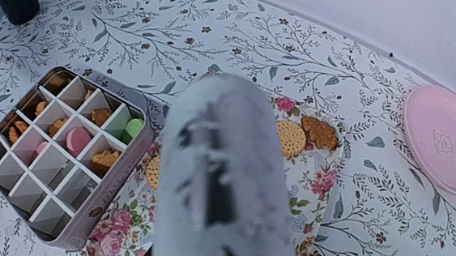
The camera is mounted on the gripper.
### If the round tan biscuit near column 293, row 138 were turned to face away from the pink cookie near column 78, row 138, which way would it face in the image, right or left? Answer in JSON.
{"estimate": "right"}

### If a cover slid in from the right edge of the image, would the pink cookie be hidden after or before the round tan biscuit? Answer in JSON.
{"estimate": "after"}

